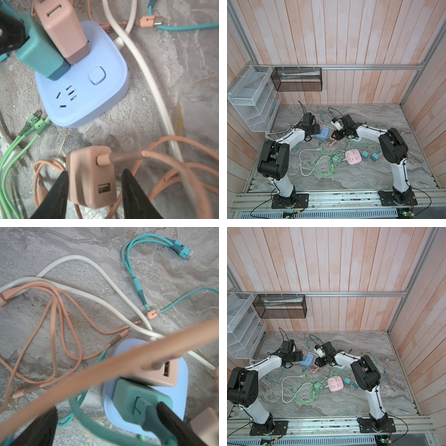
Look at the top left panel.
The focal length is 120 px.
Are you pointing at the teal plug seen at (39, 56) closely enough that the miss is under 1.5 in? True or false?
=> False.
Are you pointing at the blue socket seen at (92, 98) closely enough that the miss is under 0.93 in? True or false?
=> False.
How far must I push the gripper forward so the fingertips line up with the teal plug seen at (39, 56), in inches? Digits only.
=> 1.8
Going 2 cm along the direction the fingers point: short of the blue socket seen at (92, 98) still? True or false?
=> True.
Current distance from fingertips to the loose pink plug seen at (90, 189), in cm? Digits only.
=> 0.8
